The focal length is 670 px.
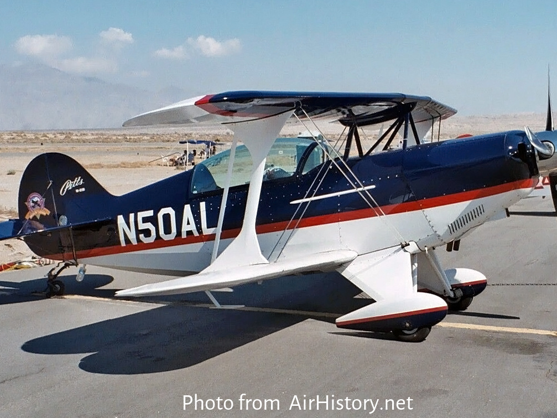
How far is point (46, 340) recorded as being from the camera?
7.80m

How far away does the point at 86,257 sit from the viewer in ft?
31.5

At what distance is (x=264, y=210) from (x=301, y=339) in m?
1.70

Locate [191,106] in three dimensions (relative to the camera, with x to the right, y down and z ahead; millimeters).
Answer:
(-863, -1023, 6656)

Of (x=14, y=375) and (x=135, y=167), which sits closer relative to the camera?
(x=14, y=375)

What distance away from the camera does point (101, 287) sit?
35.1ft

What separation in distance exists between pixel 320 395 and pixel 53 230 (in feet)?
18.4

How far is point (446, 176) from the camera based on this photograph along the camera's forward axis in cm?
746

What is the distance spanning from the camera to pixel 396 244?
7646 mm

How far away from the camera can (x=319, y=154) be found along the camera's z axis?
818cm

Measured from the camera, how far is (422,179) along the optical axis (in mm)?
7554

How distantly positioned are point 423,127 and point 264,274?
4387 mm

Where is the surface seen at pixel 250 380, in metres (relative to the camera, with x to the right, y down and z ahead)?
(-0.26, 1.58, 6.14)

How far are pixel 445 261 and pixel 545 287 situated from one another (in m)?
2.38

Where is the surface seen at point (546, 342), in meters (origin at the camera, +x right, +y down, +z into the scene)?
(2.83, 1.41, 6.94)

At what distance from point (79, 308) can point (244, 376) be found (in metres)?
3.89

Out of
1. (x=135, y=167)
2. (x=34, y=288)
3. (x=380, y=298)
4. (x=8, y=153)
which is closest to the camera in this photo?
(x=380, y=298)

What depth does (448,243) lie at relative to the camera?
26.6ft

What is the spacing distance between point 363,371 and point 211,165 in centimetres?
367

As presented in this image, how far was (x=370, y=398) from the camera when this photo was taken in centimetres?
554

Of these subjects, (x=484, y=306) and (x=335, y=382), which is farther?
(x=484, y=306)

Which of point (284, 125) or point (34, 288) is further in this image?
point (34, 288)

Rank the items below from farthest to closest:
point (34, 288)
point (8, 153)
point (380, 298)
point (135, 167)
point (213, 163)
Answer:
point (8, 153) > point (135, 167) > point (34, 288) > point (213, 163) > point (380, 298)
